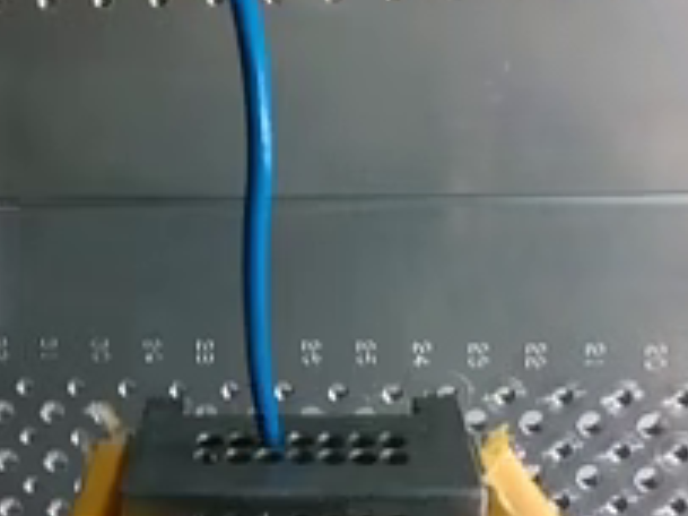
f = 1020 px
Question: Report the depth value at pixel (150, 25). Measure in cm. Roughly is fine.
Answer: About 36 cm

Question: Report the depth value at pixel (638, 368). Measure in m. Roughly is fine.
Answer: About 0.36 m

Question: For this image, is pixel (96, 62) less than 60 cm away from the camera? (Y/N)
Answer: Y

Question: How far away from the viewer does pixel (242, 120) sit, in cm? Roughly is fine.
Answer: About 36 cm

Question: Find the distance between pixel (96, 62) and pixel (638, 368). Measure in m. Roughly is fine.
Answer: About 0.22 m

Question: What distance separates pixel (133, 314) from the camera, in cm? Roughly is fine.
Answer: About 37 cm

